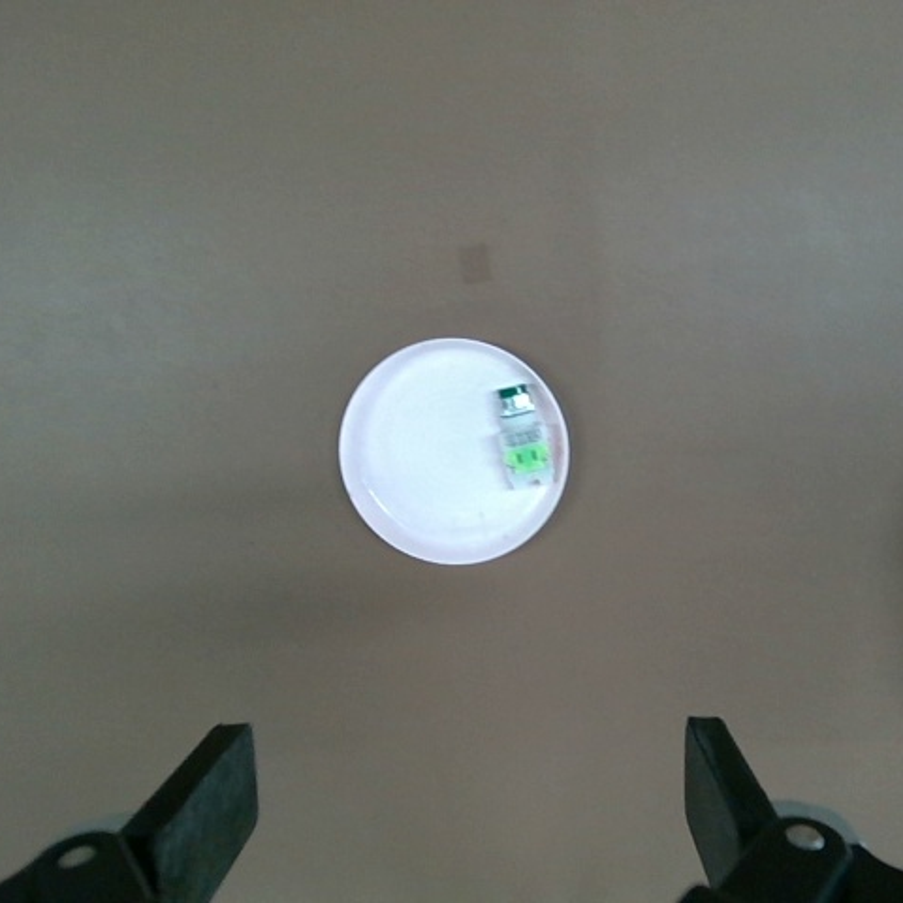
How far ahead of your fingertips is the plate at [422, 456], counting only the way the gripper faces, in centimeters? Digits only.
44.3
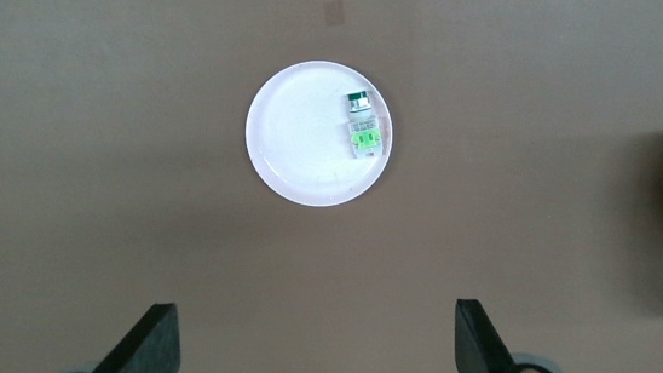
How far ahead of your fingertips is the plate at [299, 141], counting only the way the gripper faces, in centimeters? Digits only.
44.4
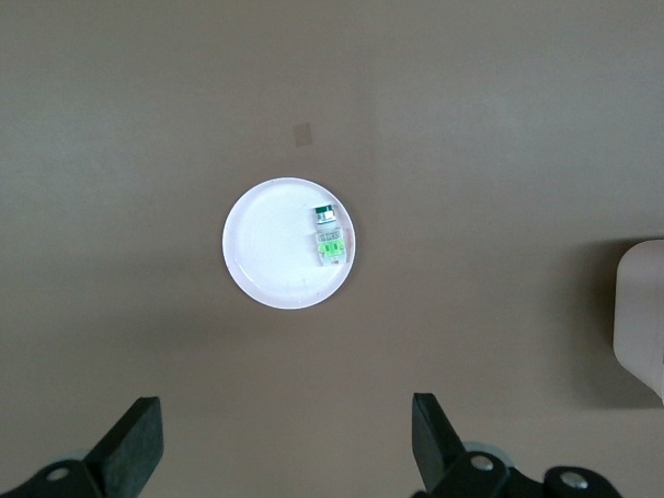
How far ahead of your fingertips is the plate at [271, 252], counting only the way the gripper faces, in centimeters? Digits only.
44.4
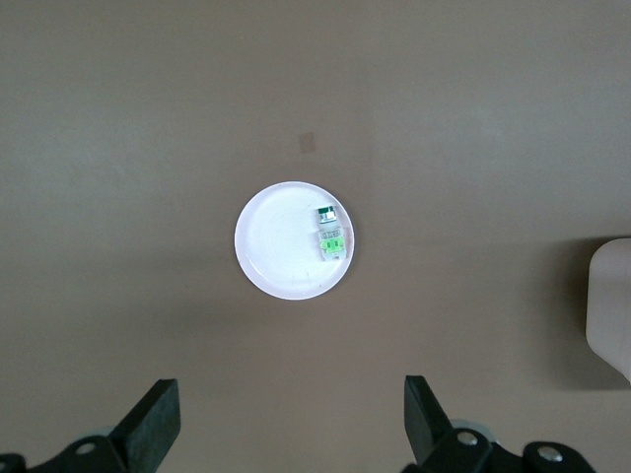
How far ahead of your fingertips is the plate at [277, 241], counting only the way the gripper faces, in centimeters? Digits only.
44.3
